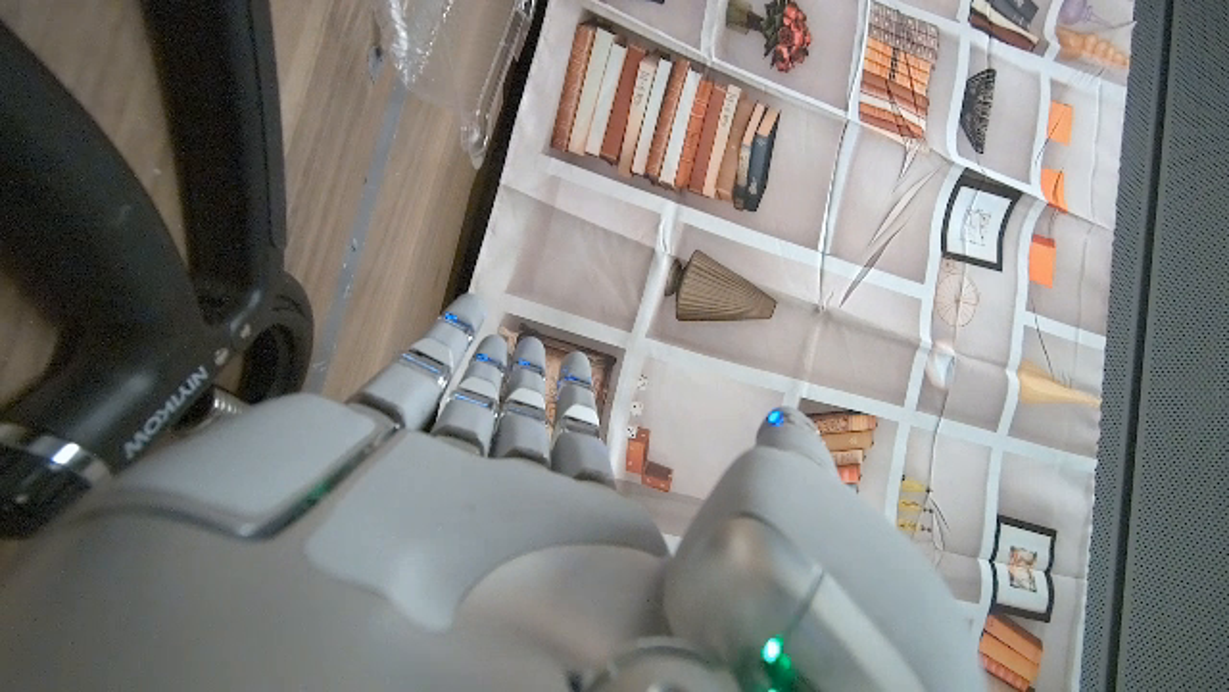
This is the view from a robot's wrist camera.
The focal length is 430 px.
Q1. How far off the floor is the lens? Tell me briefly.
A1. The lens's height over the floor is 111 millimeters.

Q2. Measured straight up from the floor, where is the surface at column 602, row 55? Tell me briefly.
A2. Relative to the floor, the height of the surface at column 602, row 55 is 96 millimeters.

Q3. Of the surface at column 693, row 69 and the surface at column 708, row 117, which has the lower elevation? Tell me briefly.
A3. The one that's lower is the surface at column 693, row 69.

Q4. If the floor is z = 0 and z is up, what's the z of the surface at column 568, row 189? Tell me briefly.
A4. The surface at column 568, row 189 is 97 millimeters above the floor.

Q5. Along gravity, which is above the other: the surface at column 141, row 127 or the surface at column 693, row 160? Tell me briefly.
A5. The one that's higher is the surface at column 693, row 160.

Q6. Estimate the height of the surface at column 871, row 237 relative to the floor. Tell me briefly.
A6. Measured up from the floor, the surface at column 871, row 237 is at 468 millimeters.

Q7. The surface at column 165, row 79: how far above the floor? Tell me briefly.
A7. Relative to the floor, the height of the surface at column 165, row 79 is 0 millimeters.

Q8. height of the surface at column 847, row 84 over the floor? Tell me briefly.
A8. The surface at column 847, row 84 is 397 millimeters above the floor.

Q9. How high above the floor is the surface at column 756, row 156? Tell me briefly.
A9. Measured up from the floor, the surface at column 756, row 156 is at 298 millimeters.

